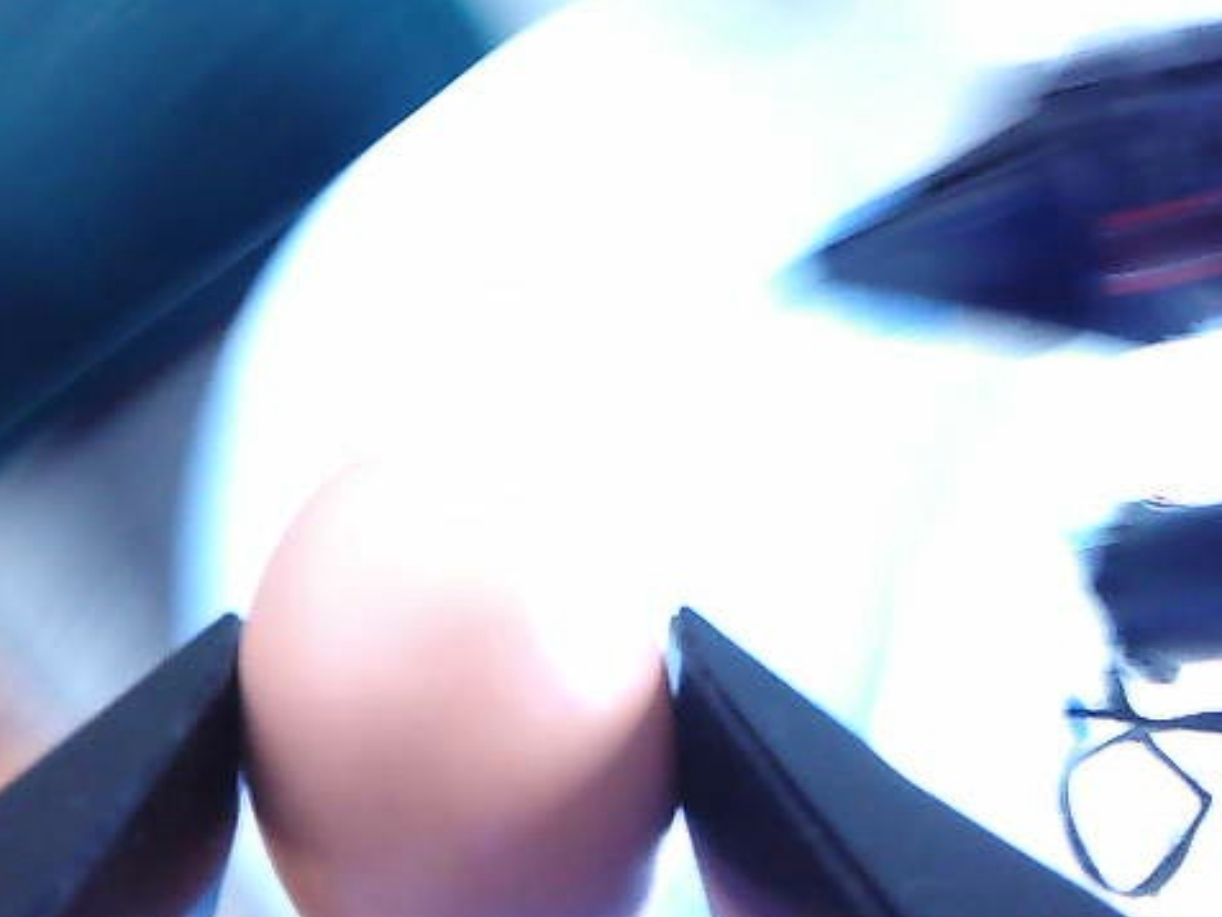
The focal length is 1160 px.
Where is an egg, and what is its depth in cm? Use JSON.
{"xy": [462, 759], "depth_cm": 9.2}
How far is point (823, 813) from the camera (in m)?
0.083
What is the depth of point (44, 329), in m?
0.290
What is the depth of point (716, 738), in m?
0.101
